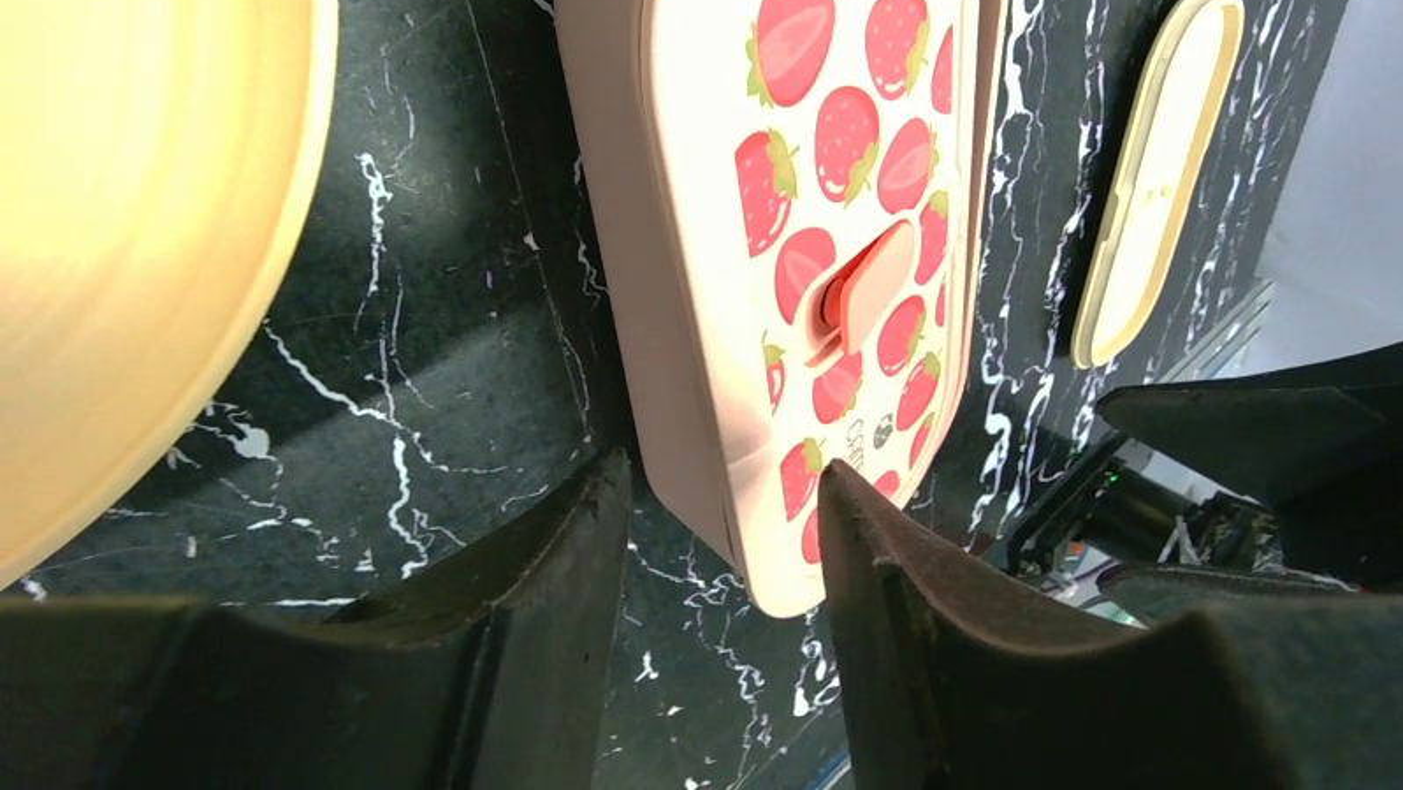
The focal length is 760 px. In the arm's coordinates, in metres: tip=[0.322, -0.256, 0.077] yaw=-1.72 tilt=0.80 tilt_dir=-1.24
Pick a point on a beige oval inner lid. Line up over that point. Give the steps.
Beige oval inner lid: at (167, 43)
Going straight down, the gripper lands at: (695, 448)
Offset right in the picture: about -0.060 m
Offset up in the picture: about 0.077 m
Picture right, in the arm's axes = (cos(yaw), sin(yaw)) = (cos(-1.72), sin(-1.72)) = (-0.149, -0.989)
Picture up, in the arm's axes = (-sin(yaw), cos(yaw)) = (0.989, -0.149)
Move = offset right * picture right + offset up * picture up = -0.060 * (-0.149, -0.989) + 0.077 * (0.989, -0.149) = (0.085, 0.048) m
Target = tip + move = (0.322, -0.256) + (0.085, 0.048) = (0.407, -0.208) m
Distance to move = sqrt(0.085^2 + 0.048^2) = 0.098 m
Lined up before moving (within 0.02 m)? 0.098 >= 0.02, so no
